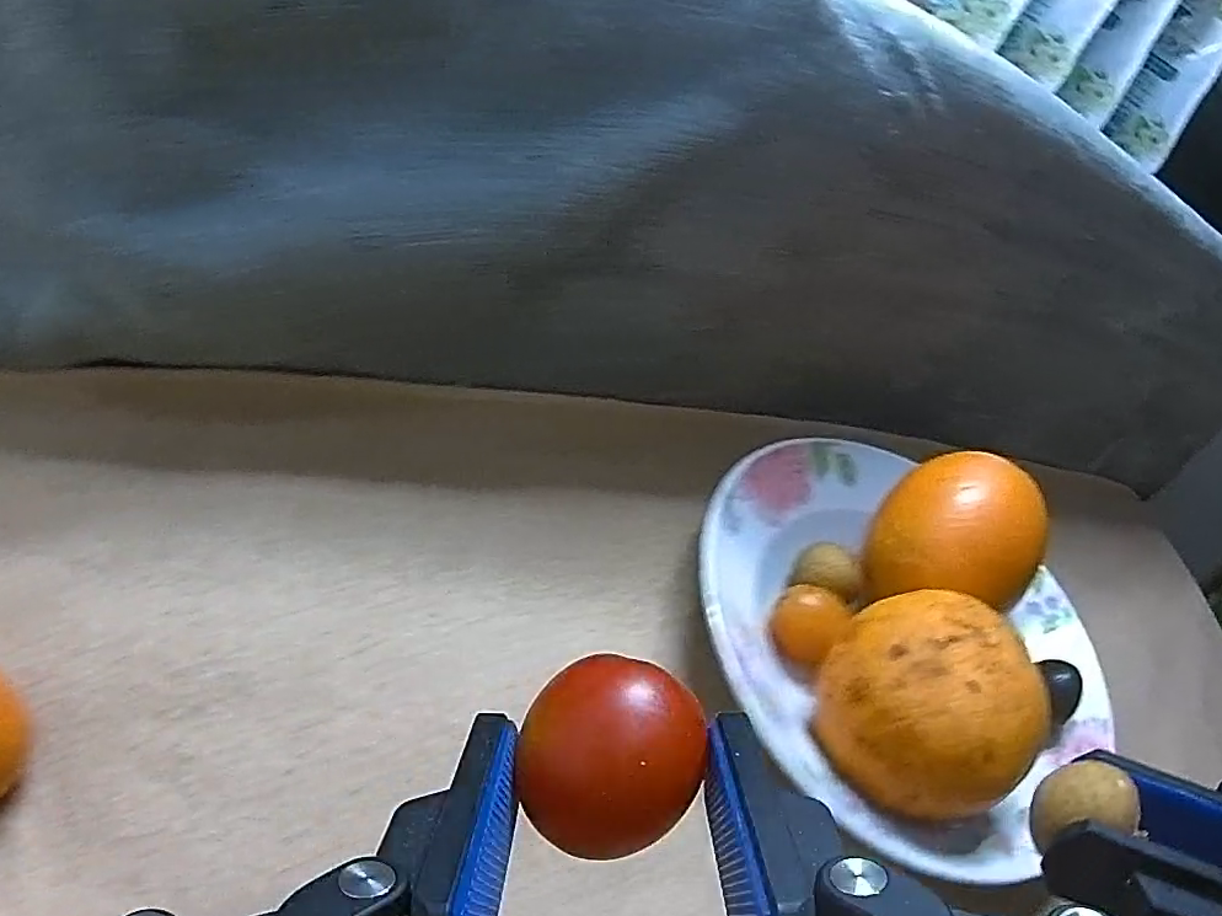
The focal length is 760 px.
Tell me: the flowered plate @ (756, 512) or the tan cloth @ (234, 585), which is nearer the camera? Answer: tan cloth
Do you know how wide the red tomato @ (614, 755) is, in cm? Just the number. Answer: 2.9
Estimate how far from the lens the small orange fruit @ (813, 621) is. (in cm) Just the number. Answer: 23.4
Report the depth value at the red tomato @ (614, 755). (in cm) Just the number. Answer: 10.6
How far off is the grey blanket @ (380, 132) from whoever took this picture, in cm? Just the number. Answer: 17.5
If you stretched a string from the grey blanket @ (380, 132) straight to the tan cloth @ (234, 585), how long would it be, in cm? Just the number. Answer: 13.1
